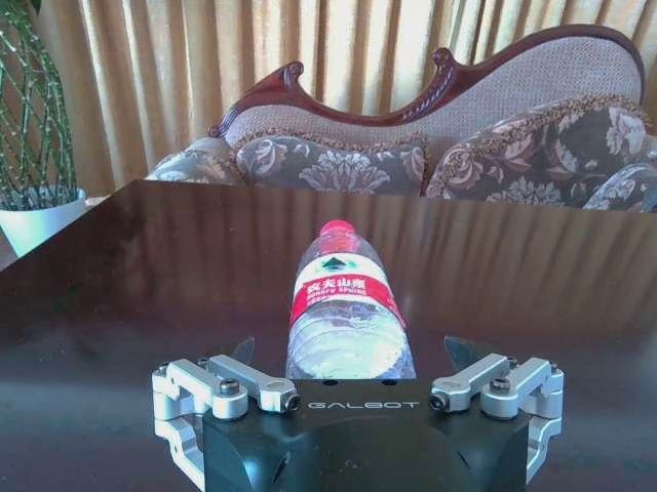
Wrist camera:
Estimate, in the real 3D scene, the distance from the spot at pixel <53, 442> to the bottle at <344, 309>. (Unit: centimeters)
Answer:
approximately 16.6 centimeters
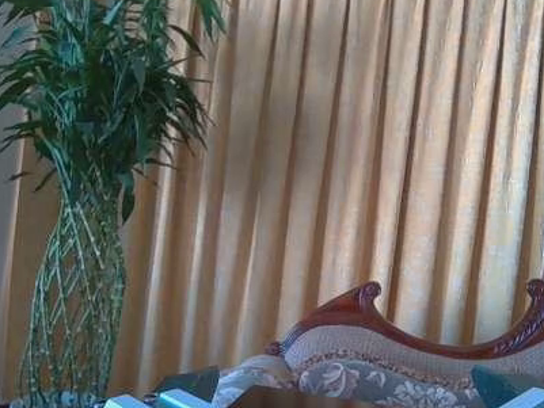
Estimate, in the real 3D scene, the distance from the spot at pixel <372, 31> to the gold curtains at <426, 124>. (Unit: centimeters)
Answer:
approximately 49.3 centimeters
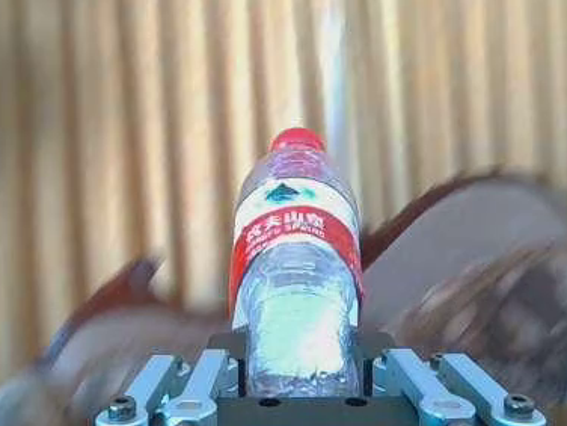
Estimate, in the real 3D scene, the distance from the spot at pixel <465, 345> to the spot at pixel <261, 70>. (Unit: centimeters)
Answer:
approximately 107.0 centimeters
